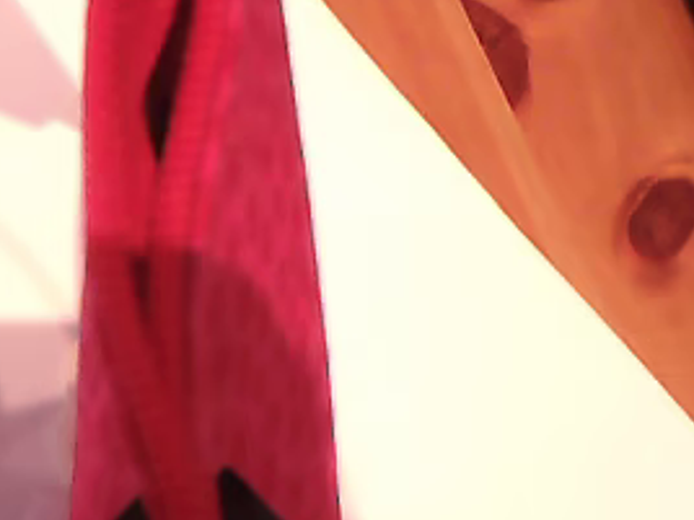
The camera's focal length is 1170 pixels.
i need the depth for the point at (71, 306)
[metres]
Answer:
0.253 metres
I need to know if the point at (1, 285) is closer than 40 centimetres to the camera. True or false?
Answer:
True
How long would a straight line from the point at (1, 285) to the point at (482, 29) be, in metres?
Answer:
0.134 metres
